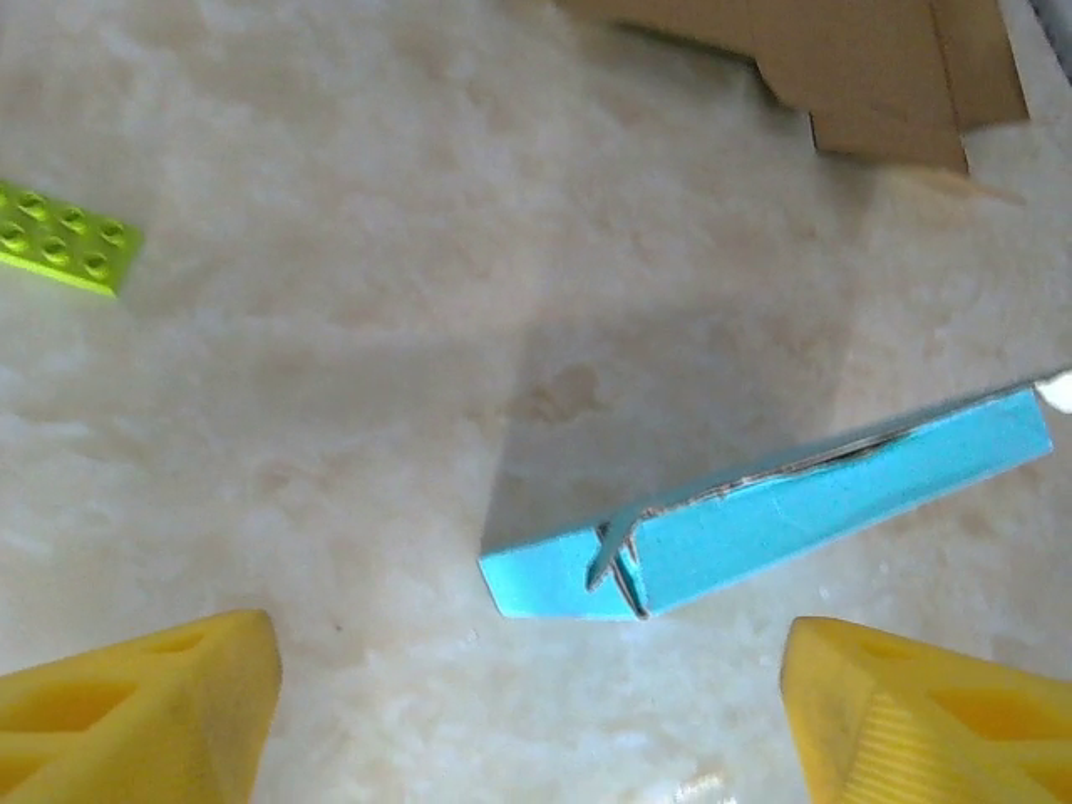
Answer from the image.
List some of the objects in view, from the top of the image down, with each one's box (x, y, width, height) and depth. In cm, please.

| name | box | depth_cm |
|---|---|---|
| brown cardboard piece | [558, 0, 470, 174] | 51.4 |
| green toy brick | [0, 181, 142, 114] | 27.2 |
| blue cardboard box | [481, 374, 574, 246] | 18.3 |

